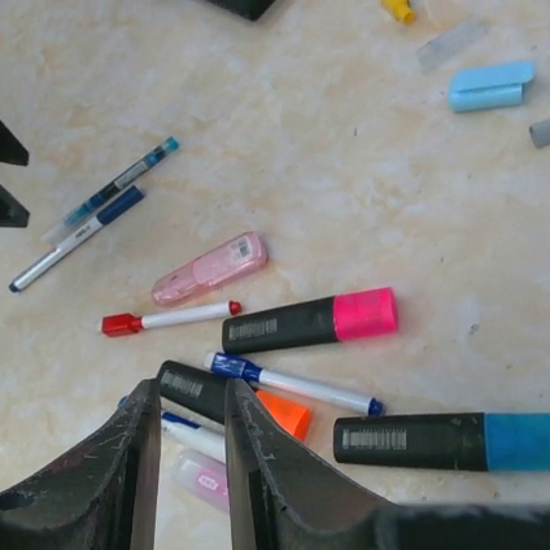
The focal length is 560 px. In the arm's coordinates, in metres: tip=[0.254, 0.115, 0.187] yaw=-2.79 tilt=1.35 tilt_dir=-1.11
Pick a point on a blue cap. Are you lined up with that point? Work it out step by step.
Blue cap: at (523, 435)
Going straight down, the gripper lands at: (353, 488)
Gap right in the image ≈ 0.083 m
Gap up in the image ≈ 0.014 m
Image right, in the arm's axes = (cos(yaw), sin(yaw)) = (cos(-2.79), sin(-2.79)) = (-0.939, -0.344)
Image up, in the arm's axes = (-sin(yaw), cos(yaw)) = (0.344, -0.939)
Move = gap right * image right + gap up * image up = 0.083 * (-0.939, -0.344) + 0.014 * (0.344, -0.939) = (-0.073, -0.042) m
New position = tip + move = (0.254, 0.115) + (-0.073, -0.042) = (0.181, 0.073) m
Distance to move = sqrt((-0.073)^2 + (-0.042)^2) = 0.084 m
Lined up (within 0.02 m)? 0.084 >= 0.02, so no
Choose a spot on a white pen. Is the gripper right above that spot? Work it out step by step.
White pen: at (130, 197)
Going straight down, the gripper lands at: (353, 488)
Gap right in the image ≈ -0.147 m
Gap up in the image ≈ 0.231 m
Image right, in the arm's axes = (cos(yaw), sin(yaw)) = (cos(-2.79), sin(-2.79)) = (-0.939, -0.344)
Image up, in the arm's axes = (-sin(yaw), cos(yaw)) = (0.344, -0.939)
Move = gap right * image right + gap up * image up = -0.147 * (-0.939, -0.344) + 0.231 * (0.344, -0.939) = (0.217, -0.166) m
New position = tip + move = (0.254, 0.115) + (0.217, -0.166) = (0.471, -0.051) m
Distance to move = sqrt(0.217^2 + (-0.166)^2) = 0.273 m
Lined up (within 0.02 m)? 0.273 >= 0.02, so no
